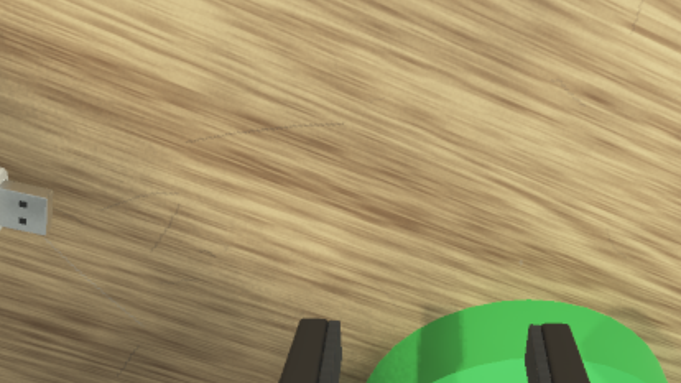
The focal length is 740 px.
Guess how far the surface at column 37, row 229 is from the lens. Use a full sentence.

The surface at column 37, row 229 is at a depth of 0.197m.

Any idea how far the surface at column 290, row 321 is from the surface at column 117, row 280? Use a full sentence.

Taking depth into account, the surface at column 290, row 321 and the surface at column 117, row 280 are 0.050m apart.

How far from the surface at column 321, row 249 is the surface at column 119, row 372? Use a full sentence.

As the crow flies, the surface at column 119, row 372 to the surface at column 321, row 249 is 0.080m.

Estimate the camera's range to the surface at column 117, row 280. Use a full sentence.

The estimated depth of the surface at column 117, row 280 from the camera is 0.213m.

